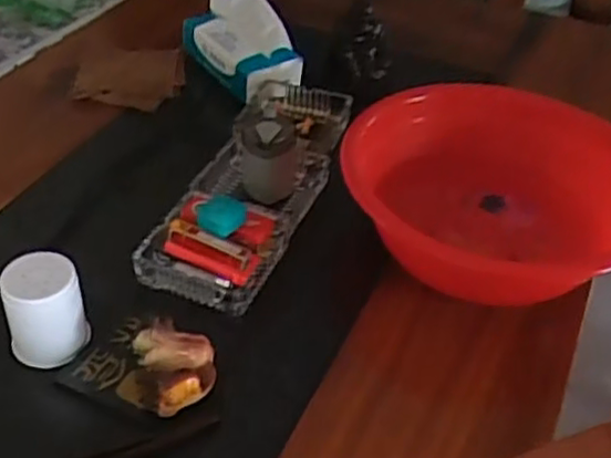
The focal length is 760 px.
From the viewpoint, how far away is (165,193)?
34.85 inches

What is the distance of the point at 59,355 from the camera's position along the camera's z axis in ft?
2.142

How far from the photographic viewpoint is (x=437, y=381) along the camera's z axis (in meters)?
0.672

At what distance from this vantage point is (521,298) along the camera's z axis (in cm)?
71.7

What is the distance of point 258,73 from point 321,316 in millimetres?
375

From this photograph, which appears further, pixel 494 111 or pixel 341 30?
pixel 341 30

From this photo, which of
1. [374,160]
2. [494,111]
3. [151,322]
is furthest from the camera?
[494,111]

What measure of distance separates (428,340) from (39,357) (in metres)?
0.348

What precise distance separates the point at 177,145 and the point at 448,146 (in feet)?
1.083

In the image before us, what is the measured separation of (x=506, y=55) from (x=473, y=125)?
0.310 m

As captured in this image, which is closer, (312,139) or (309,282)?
(309,282)

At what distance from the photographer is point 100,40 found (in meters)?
1.069

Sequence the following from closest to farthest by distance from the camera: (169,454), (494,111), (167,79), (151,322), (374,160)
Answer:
(169,454), (151,322), (374,160), (494,111), (167,79)

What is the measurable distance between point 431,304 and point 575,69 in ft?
1.977

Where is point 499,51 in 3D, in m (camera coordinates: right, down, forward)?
(0.289, -0.265, 1.145)

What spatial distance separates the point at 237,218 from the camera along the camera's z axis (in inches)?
28.78

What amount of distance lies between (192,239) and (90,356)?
141mm

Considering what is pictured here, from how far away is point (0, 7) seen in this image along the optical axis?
136.5 cm

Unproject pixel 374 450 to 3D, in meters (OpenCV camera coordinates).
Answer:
(0.055, 0.178, 0.611)

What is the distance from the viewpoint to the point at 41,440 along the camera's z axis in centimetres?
57.8

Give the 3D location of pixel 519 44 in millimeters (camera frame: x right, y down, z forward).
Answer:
(311, -268, 1117)

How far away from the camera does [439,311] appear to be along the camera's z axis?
72.4 centimetres

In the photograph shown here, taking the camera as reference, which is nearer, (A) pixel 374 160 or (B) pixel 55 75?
(A) pixel 374 160
